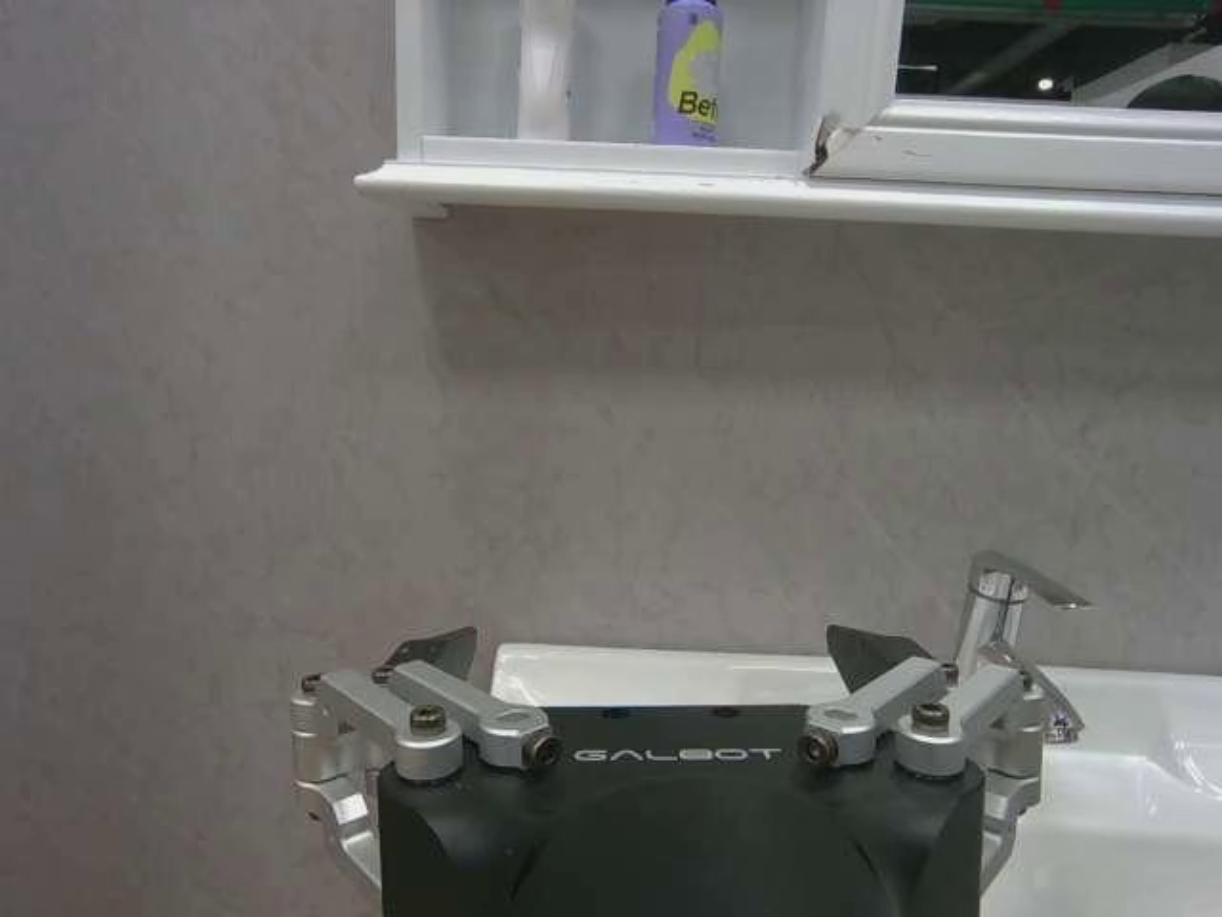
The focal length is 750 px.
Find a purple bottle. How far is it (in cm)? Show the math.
Pixel: (690, 77)
Opposite edges: (656, 71), (719, 74)
Apparent span = sqrt((719 - 656)^2 + (74 - 71)^2) = 63 px
Physical span ≈ 4.2 cm
Distance = focal length * physical span / apparent span = 750 * 4.2 / 63 = 50.0 cm
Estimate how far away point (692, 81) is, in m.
0.49
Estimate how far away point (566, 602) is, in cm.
66.2
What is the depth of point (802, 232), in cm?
59.2
